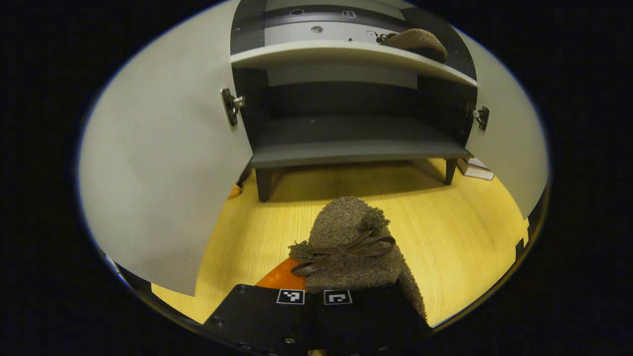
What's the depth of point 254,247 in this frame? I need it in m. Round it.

I'd say 0.23 m.

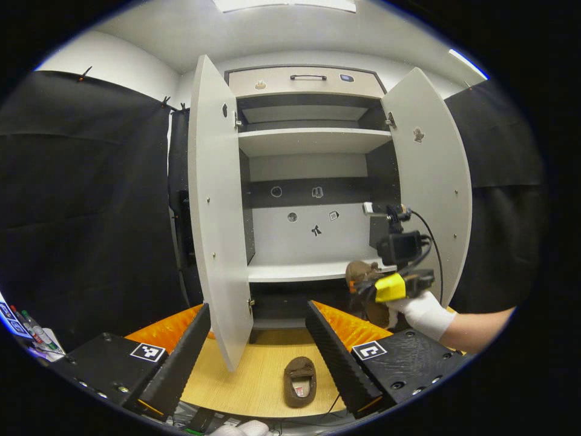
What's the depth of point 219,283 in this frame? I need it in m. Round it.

I'd say 0.29 m.

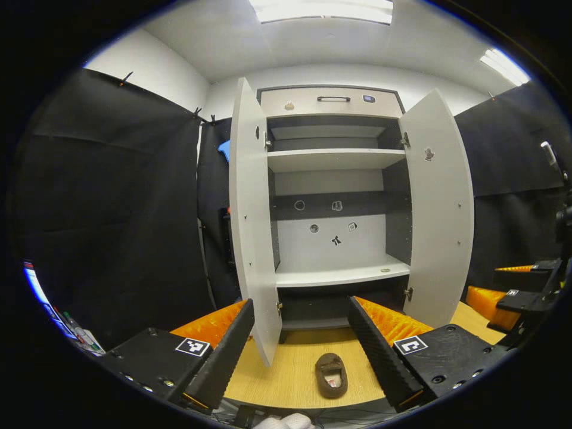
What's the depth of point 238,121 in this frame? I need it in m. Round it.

I'd say 0.31 m.

